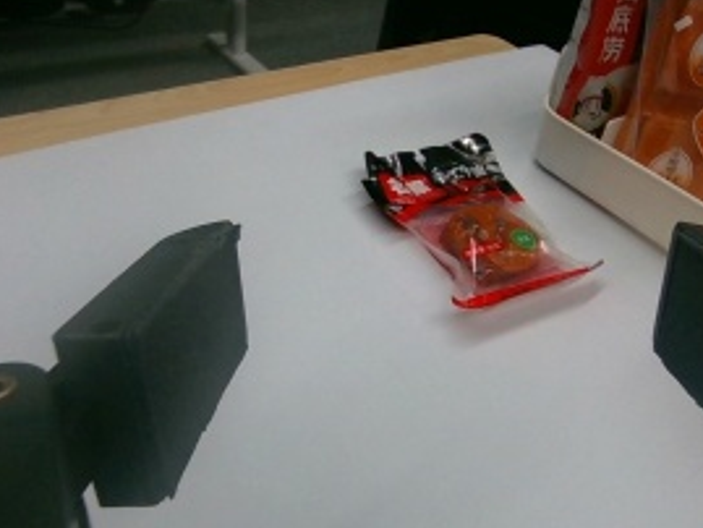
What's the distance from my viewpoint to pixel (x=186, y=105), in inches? I'd estimate 18.3 inches.
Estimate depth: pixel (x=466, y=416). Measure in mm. Roughly 271 millimeters from the viewpoint.
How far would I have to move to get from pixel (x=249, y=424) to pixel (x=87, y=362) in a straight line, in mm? It's about 195 millimeters.
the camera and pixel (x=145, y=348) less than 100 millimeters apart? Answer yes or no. Yes
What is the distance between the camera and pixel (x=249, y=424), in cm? Approximately 25.7 centimeters.
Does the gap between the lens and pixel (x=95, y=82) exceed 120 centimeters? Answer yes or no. Yes
